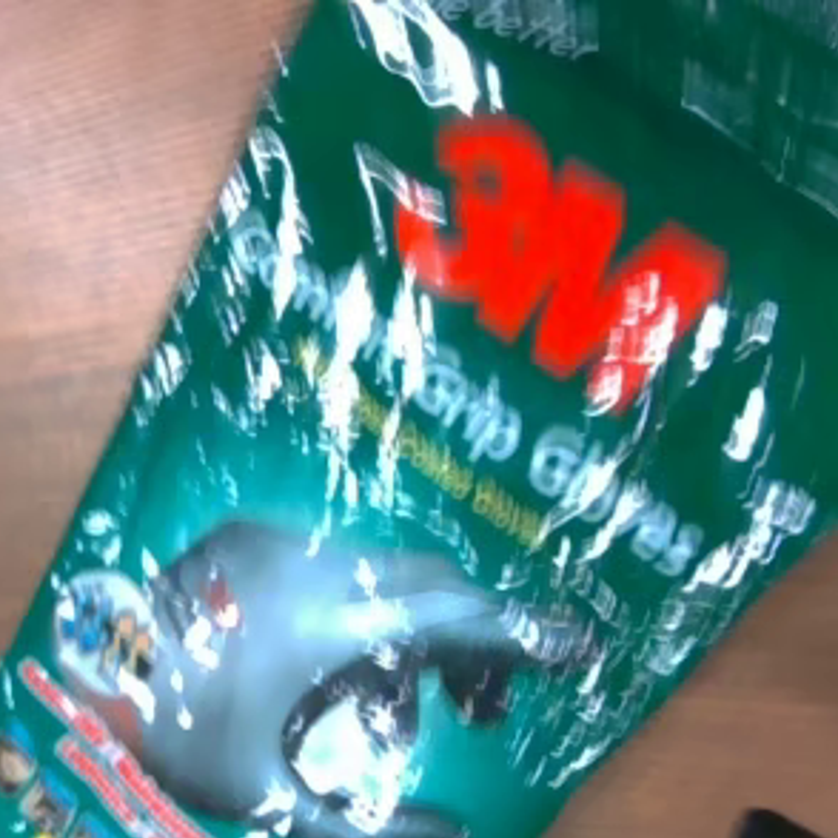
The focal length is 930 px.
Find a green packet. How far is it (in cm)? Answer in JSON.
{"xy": [639, 252], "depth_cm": 16.4}
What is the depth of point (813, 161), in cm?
15.3
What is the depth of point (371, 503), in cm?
19.5
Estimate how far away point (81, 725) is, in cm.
24.2
